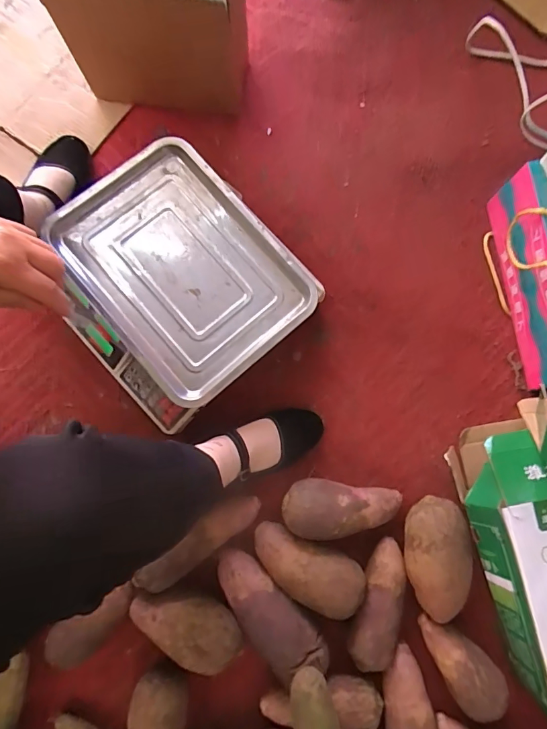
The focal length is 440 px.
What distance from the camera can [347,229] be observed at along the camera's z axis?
753 millimetres

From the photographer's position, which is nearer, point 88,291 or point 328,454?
point 88,291

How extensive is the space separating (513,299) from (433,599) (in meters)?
0.48

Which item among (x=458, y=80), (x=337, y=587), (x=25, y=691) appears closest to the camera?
(x=337, y=587)

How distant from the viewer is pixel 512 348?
2.368 ft

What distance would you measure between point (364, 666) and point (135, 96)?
3.178 feet

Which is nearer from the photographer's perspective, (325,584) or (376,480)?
(325,584)

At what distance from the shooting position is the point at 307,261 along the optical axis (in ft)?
2.43

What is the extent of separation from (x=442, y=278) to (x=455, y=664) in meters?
0.57

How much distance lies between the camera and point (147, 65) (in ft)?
2.23

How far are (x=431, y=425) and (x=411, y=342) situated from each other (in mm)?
139

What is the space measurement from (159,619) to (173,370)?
0.34 meters

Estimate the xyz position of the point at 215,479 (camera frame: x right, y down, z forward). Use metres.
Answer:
(-0.068, 0.136, 0.540)

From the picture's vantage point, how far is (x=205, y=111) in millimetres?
765

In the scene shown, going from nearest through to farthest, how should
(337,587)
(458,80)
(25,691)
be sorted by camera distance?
(337,587) < (25,691) < (458,80)

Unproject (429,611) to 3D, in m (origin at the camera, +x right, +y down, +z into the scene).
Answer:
(0.223, 0.348, 0.636)

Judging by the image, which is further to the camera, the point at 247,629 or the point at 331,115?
the point at 331,115

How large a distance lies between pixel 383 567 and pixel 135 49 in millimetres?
855

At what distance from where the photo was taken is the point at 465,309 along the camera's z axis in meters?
0.72

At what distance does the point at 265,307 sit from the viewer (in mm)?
635

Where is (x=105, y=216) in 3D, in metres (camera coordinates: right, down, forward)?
(-0.248, -0.222, 0.654)

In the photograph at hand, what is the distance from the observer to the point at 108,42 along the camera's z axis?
2.122 ft

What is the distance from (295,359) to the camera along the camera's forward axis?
71.9 centimetres
